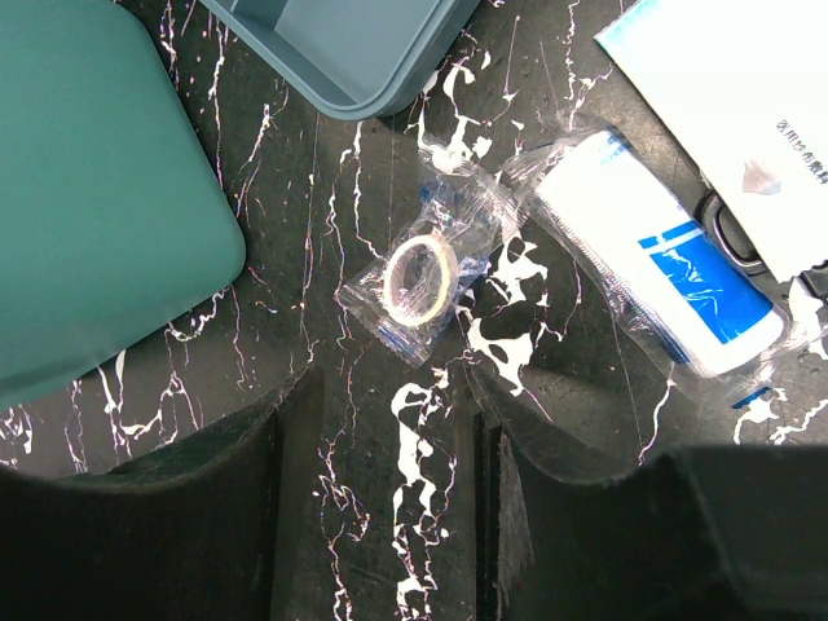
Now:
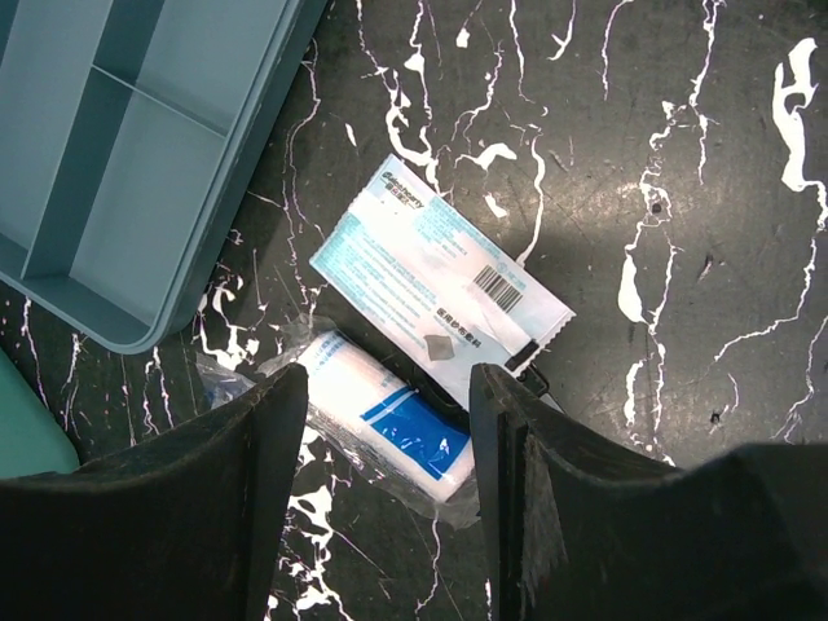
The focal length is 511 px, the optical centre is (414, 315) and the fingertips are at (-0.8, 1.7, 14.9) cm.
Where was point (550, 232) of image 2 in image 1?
out of view
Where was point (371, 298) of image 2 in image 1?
[677, 94]
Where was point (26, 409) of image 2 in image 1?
[203, 182]
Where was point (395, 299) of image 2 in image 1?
[714, 99]
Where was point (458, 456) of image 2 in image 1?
[756, 324]
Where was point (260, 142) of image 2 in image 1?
out of view
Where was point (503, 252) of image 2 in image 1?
out of view
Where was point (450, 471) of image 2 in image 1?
[741, 339]
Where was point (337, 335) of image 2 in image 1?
[617, 138]
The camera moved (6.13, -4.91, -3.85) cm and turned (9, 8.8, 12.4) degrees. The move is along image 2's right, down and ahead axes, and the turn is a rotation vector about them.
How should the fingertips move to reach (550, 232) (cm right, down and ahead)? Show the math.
Same point in image 1: out of view, so can't triangulate
Estimated depth: about 20.5 cm
Right of the camera = (x - centre x) * depth / focal length = (550 - 414) * 20.5 / 511 = 5.5 cm
Down from the camera = (y - centre y) * depth / focal length = (232 - 315) * 20.5 / 511 = -3.3 cm
From the fingertips = (right, down, depth) - fingertips = (5.5, -3.3, 20.5) - (-0.8, 1.7, 14.9) = (6.3, -5.0, 5.6) cm
Would the fingertips close on that exact spot? no
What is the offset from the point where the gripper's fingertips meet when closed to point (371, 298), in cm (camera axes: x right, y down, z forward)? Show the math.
Same point in image 1: (677, 94)
Lens distortion: small
Corrected for the turn = (677, 94) rotated by (-9, -8.8, -12.4) degrees = (535, 156)
Shift in x = 535 - 371 = 164 px
Pixels from centre = 535 - 414 = 121 px
Depth = (focal length * move right - pixels from centre * move ahead) / shift = (511 * 6.13 - 121 * (-3.85)) / 164 = (3132.43 - (-465.85)) / 164 = 3598.28 / 164 = 21.9 cm
Right of the camera = (x - centre x) * depth / focal length = (371 - 414) * 21.9 / 511 = -1.8 cm
Down from the camera = (y - centre y) * depth / focal length = (298 - 315) * 21.9 / 511 = -0.7 cm
From the fingertips = (right, down, depth) - fingertips = (-1.8, -0.7, 21.9) - (-0.8, 1.7, 14.9) = (-1.0, -2.4, 7.0) cm
Would the fingertips close on that exact spot? no
